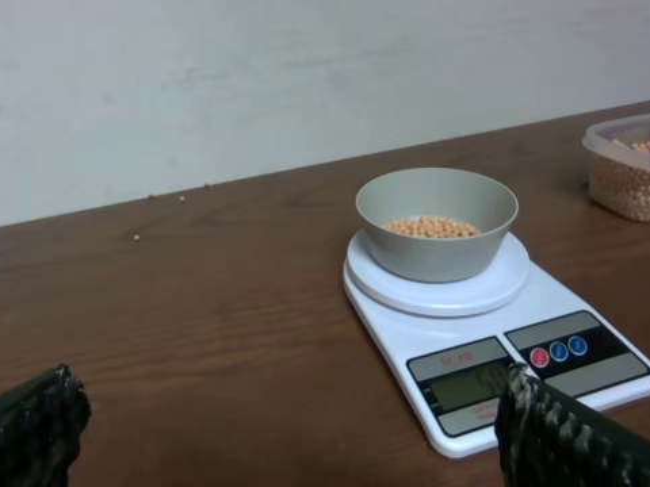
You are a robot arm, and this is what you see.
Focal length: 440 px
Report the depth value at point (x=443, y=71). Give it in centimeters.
63.3
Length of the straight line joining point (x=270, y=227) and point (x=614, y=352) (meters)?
0.328
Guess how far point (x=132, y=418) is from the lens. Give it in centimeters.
28.4
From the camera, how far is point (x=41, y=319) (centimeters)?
37.5
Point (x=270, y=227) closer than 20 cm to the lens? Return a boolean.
false
